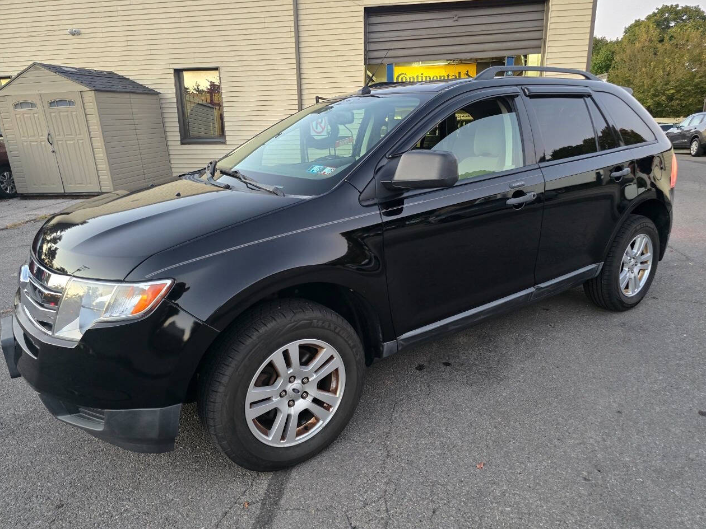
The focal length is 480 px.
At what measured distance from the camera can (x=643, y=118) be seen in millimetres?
3824

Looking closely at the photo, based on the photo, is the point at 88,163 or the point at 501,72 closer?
the point at 501,72

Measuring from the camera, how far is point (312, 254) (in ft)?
7.07

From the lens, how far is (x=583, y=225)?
130 inches

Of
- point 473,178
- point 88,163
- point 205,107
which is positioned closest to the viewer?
point 473,178

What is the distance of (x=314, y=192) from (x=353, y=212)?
0.22 metres

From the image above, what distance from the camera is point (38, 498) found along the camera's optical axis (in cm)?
212

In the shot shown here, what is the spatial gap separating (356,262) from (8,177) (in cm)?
1116

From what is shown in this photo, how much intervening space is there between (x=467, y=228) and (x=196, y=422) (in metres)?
1.85

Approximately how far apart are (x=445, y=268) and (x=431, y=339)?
42 cm

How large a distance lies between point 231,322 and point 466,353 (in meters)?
1.92

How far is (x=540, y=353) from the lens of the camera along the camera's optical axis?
333 centimetres

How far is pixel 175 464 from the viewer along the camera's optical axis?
232 cm

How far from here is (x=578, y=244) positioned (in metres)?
3.33

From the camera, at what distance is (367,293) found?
7.79ft

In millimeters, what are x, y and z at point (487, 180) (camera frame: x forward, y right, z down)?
(2783, 783, -490)

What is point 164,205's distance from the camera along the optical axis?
2.40 metres

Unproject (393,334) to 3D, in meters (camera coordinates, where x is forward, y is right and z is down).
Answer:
(2.57, 0.22, 0.38)

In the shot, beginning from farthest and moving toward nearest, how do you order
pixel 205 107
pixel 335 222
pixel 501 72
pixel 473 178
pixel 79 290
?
pixel 205 107, pixel 501 72, pixel 473 178, pixel 335 222, pixel 79 290

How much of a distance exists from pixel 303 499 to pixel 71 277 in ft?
4.49

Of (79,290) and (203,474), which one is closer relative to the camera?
(79,290)

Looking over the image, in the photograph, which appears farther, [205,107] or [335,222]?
[205,107]

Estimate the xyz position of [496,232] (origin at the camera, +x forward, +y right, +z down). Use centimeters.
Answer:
(282, 85, -19)
